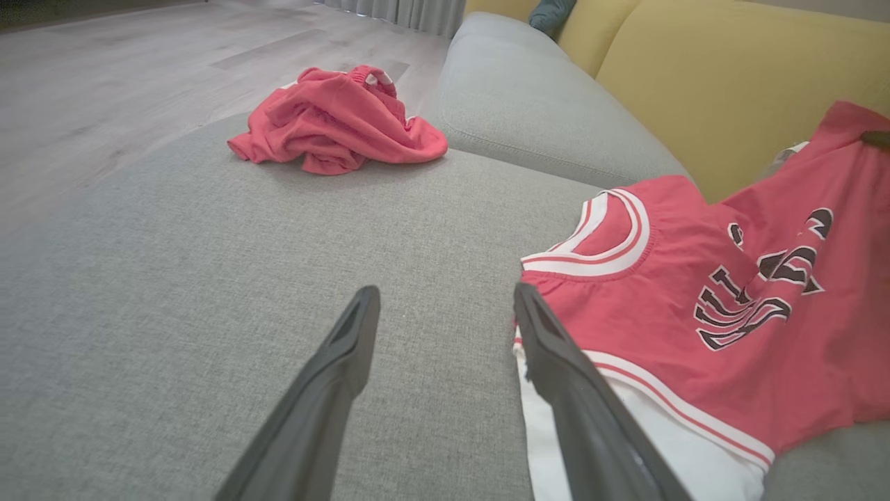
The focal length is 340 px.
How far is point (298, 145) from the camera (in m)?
0.269
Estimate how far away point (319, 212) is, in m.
0.256
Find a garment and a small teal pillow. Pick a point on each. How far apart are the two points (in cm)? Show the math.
Garment: at (332, 117), depth ≈ 27.8 cm
Small teal pillow: at (551, 23), depth ≈ 197.9 cm
Offset in the image plane ≈ 150.8 cm
Depth offset = 197.9 - 27.8 = 170.1 cm
Total distance = sqrt(offset in the image plane^2 + depth offset^2) = sqrt(150.8^2 + 170.1^2) = 227.3 cm
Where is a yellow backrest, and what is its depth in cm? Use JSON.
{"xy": [727, 72], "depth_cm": 70.7}
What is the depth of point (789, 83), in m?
0.558
